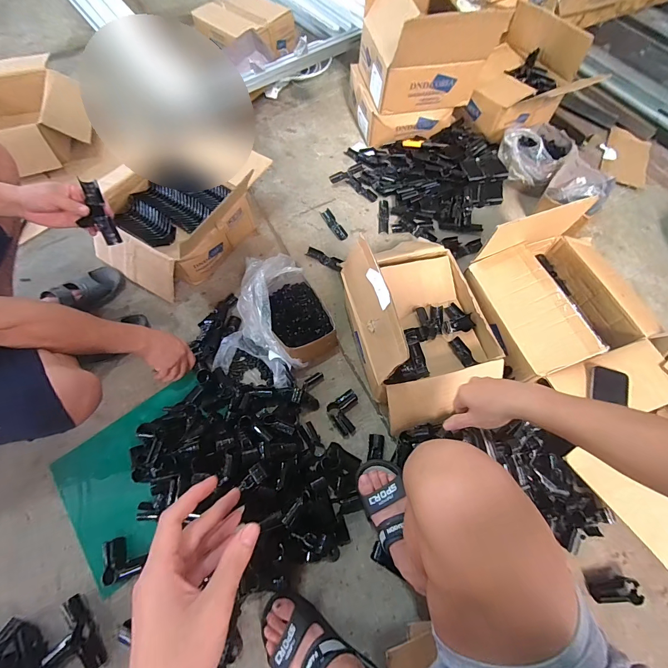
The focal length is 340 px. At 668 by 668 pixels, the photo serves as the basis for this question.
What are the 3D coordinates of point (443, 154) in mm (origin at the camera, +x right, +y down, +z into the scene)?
(353, -579, 1086)

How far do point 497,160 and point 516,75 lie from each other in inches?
14.39

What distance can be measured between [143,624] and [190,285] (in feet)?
2.842

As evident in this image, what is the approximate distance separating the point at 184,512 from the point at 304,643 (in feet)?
1.644

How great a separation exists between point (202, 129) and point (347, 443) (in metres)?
1.000

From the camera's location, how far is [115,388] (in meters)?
0.862

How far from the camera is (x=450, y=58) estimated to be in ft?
3.289

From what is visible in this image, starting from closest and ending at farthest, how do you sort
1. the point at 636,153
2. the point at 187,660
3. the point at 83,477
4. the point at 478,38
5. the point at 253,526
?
the point at 187,660, the point at 253,526, the point at 83,477, the point at 478,38, the point at 636,153

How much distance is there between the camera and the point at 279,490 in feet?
2.186

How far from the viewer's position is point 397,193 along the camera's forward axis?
40.75 inches

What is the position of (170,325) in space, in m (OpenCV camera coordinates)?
(-0.452, -0.022, 0.929)

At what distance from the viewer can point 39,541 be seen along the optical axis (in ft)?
2.365

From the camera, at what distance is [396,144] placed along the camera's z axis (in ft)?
3.805

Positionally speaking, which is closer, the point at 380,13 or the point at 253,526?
the point at 253,526

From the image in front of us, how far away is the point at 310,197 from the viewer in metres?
1.115

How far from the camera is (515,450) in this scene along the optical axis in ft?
2.097

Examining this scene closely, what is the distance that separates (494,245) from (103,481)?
1017mm

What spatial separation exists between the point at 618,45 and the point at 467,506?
188.9 centimetres

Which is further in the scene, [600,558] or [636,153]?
[636,153]

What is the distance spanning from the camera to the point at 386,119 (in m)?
1.096

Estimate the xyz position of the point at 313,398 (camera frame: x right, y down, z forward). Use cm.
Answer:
(-4.9, 15.5, 81.3)

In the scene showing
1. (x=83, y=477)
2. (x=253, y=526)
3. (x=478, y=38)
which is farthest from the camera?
(x=478, y=38)
